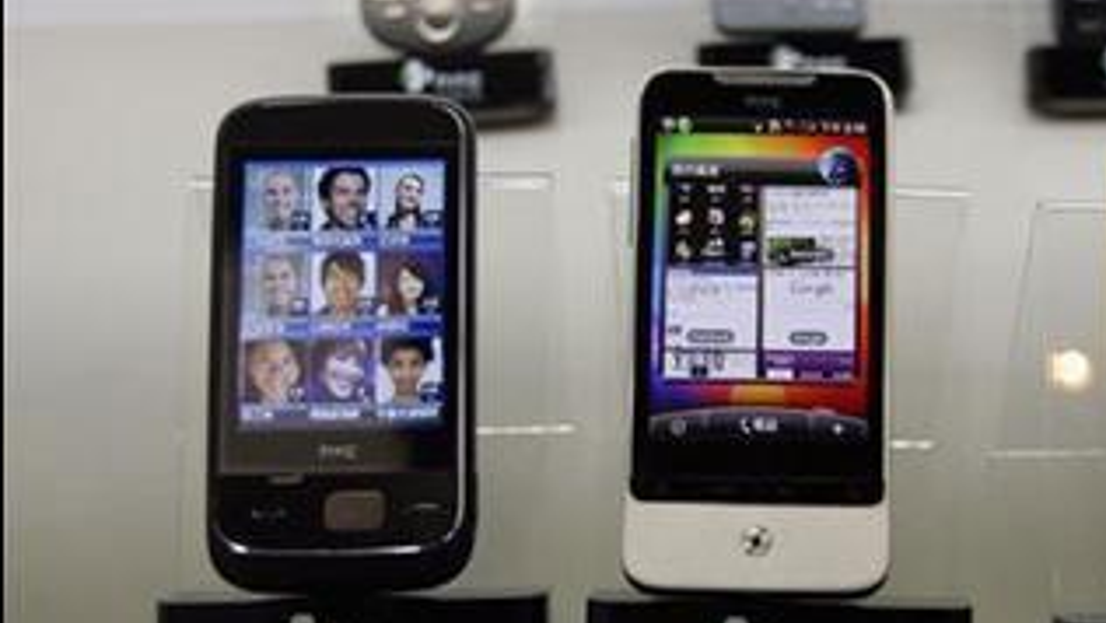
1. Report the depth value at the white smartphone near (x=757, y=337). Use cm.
It's roughly 64 cm from the lens.
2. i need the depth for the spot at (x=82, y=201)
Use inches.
Close to 28 in.
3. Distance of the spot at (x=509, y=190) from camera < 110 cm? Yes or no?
Yes.
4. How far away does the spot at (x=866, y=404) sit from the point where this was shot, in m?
The depth is 0.64 m.
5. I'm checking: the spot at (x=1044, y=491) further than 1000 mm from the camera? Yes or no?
No.
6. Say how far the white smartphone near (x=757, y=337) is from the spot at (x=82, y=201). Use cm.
approx 18 cm
